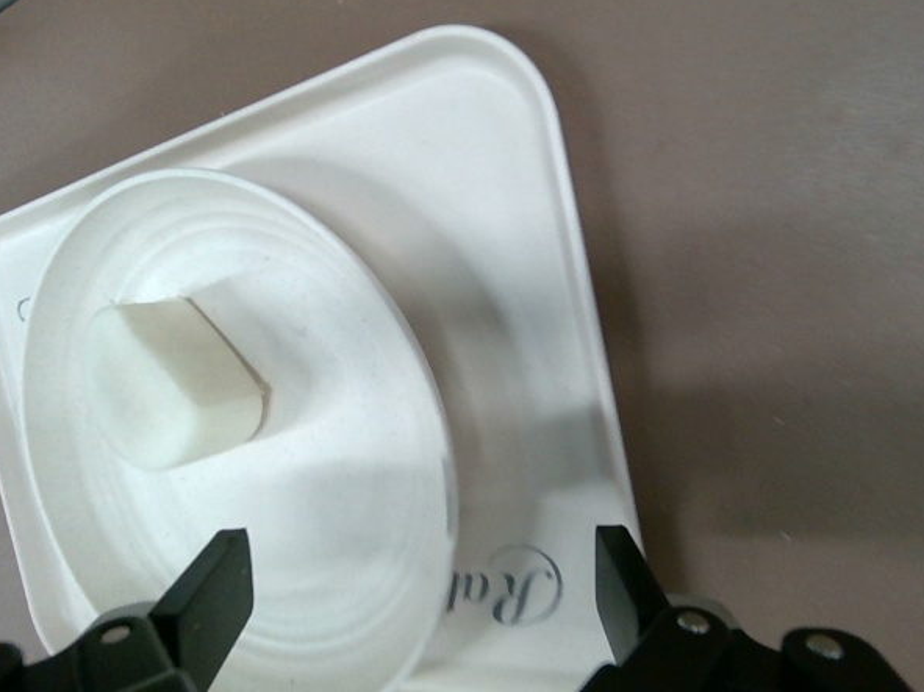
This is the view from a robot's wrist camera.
[request] If you stood in front of the camera looking at it, would the bun be on your left?
[reply] no
[request] Would nudging the camera rightward bring the bun closer to the middle of the view?
[reply] no
